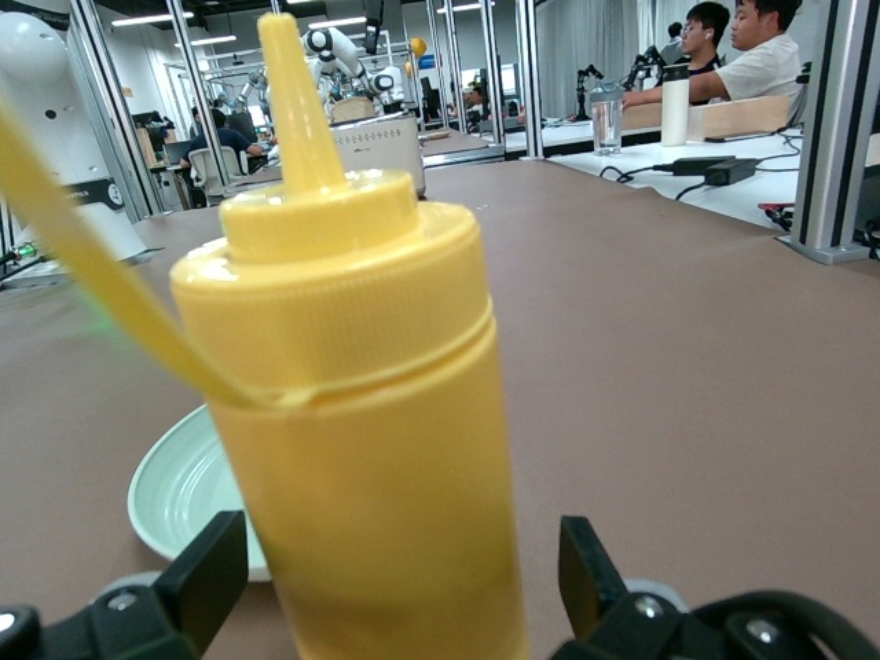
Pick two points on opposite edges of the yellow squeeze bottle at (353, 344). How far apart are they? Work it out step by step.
Actual size ≈ 4.9 cm
Opposite edges: (223, 367), (494, 320)
Apparent size = √((494 − 223)² + (367 − 320)²) = 275 px
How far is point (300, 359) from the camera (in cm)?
8.4
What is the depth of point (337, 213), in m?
0.087
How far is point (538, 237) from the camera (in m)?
0.738
